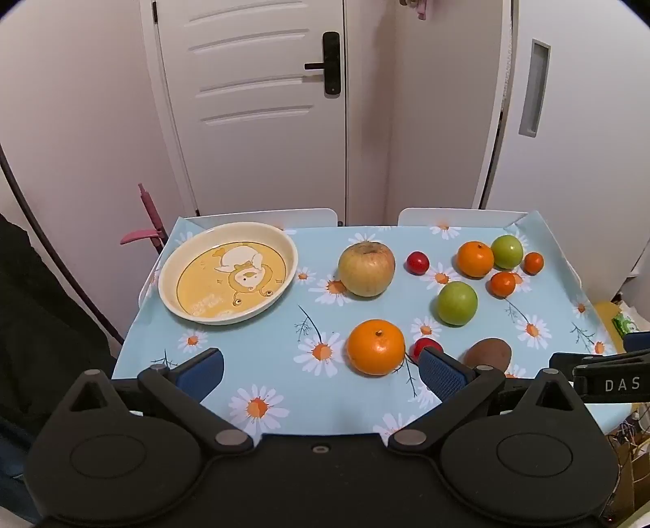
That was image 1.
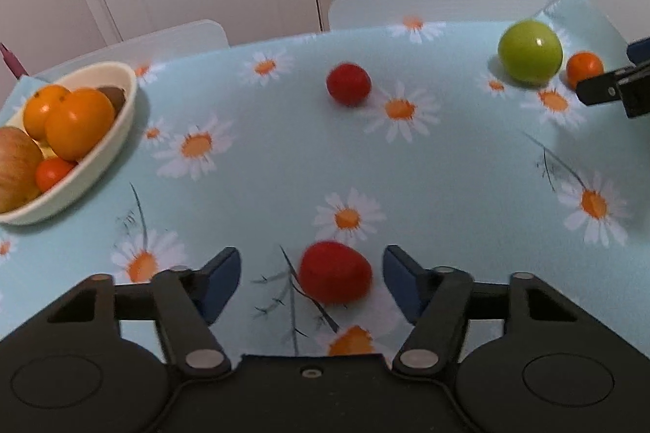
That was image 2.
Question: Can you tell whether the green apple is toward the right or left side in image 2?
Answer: right

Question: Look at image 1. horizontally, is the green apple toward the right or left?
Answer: right

